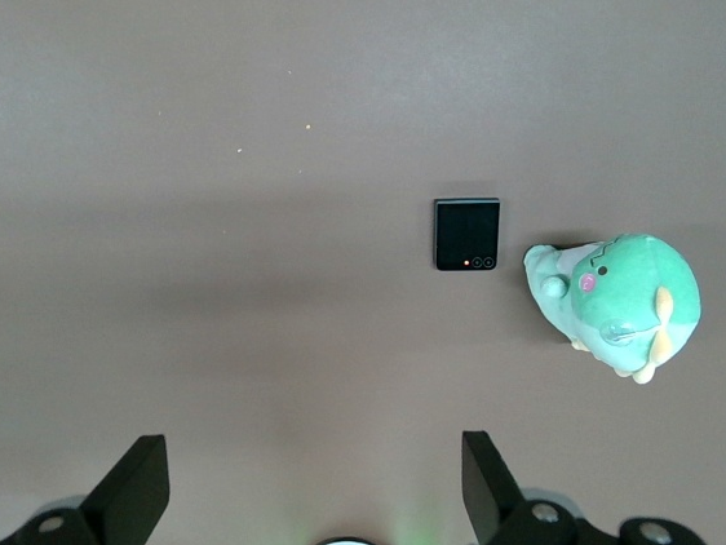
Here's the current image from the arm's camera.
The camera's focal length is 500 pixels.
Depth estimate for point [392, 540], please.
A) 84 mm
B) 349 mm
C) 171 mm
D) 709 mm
D)
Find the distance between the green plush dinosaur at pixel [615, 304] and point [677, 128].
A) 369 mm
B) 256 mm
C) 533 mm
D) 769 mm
B)
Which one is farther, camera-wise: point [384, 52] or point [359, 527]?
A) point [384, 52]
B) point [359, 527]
B)
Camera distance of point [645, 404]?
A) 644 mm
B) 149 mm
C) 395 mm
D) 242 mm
A)
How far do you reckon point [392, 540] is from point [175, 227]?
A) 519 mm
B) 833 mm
A)
